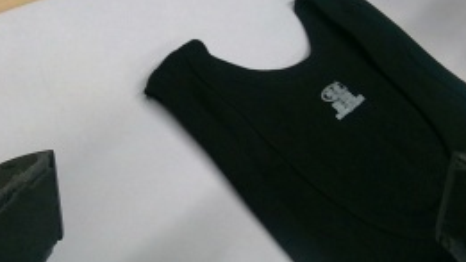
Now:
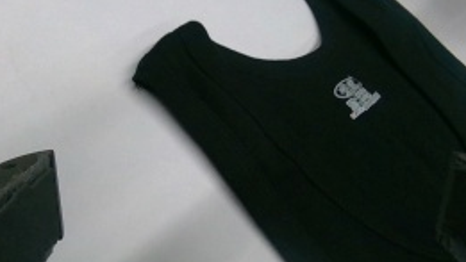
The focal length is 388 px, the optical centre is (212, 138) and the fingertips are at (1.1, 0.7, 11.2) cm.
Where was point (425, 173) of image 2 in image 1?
[404, 165]
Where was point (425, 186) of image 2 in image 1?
[404, 176]
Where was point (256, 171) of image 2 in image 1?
[251, 168]
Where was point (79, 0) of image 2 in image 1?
[97, 26]
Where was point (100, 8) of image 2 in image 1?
[115, 31]
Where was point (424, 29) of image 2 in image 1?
[405, 35]
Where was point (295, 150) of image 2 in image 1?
[286, 148]
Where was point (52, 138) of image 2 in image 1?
[79, 144]
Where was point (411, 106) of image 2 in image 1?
[393, 106]
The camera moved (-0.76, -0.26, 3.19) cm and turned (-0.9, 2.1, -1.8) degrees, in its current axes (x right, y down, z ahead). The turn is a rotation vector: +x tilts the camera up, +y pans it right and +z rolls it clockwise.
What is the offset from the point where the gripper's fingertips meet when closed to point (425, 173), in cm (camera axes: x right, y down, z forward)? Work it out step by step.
In image 1: (404, 165)
Lens distortion: small
Without the rotation = (404, 165) rotated by (0.9, -2.1, 1.8) degrees = (386, 164)
Disparity in x = 386 - 425 = -39 px
Pixels from centre = 386 - 212 = 174 px
Depth = (focal length * move right - pixels from centre * move ahead) / disparity = (388 * (-0.76) - 174 * 3.19) / (-39) = (-294.88 - 555.06) / (-39) = -849.94 / (-39) = 21.8 cm
Right of the camera = (x - centre x) * depth / focal length = (425 - 212) * 21.8 / 388 = 12.0 cm
Down from the camera = (y - centre y) * depth / focal length = (173 - 138) * 21.8 / 388 = 2.0 cm
Offset = (right, down, depth) - fingertips = (12.0, 2.0, 21.8) - (1.1, 0.7, 11.2) = (10.9, 1.3, 10.6) cm
Between the fingers? no
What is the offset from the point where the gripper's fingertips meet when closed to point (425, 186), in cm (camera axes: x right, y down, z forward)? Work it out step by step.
In image 1: (404, 176)
Lens distortion: small
Without the rotation = (404, 176) rotated by (0.9, -2.1, 1.8) degrees = (385, 175)
Disparity in x = 385 - 425 = -40 px
Pixels from centre = 385 - 212 = 173 px
Depth = (focal length * move right - pixels from centre * move ahead) / disparity = (388 * (-0.76) - 173 * 3.19) / (-40) = (-294.88 - 551.87) / (-40) = -846.75 / (-40) = 21.2 cm
Right of the camera: about 11.8 cm
Down from the camera: about 2.7 cm
Offset = (right, down, depth) - fingertips = (11.8, 2.7, 21.2) - (1.1, 0.7, 11.2) = (10.7, 2.0, 10.0) cm
Between the fingers? no
